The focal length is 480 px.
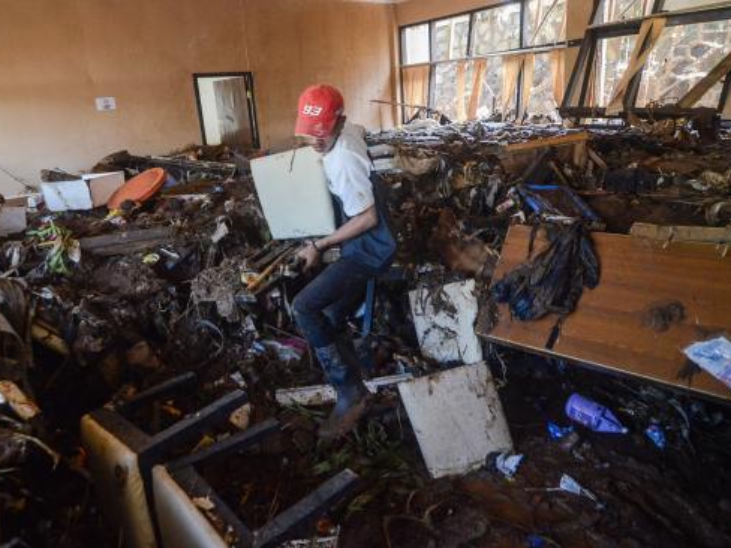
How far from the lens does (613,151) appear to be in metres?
4.67

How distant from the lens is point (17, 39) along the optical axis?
254 inches

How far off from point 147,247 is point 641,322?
131 inches

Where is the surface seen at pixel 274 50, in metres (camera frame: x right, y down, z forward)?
(-1.90, -4.64, 9.80)

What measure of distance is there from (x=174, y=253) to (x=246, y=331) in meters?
0.84

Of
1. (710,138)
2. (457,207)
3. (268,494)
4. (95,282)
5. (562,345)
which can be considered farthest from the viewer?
(710,138)

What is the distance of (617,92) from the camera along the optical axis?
654cm

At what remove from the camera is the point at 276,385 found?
10.6ft

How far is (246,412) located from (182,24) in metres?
7.86

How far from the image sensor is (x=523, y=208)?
11.3ft

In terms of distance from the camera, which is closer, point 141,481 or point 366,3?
point 141,481

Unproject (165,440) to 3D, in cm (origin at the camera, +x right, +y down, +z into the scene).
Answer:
(-79, 66, 182)

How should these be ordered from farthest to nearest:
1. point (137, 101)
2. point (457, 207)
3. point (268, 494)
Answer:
point (137, 101) > point (457, 207) > point (268, 494)

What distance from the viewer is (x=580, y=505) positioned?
2.30m

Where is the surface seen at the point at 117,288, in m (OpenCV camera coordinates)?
(-1.78, 0.10, 3.30)

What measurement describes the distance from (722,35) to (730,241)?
21.0 ft

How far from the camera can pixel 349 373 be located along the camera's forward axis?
2817mm

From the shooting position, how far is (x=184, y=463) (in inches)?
70.0

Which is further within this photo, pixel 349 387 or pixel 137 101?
pixel 137 101

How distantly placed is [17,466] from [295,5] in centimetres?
1057

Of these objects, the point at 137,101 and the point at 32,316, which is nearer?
the point at 32,316

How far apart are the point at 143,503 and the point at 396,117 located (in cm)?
1210

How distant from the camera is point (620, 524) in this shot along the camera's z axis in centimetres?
220
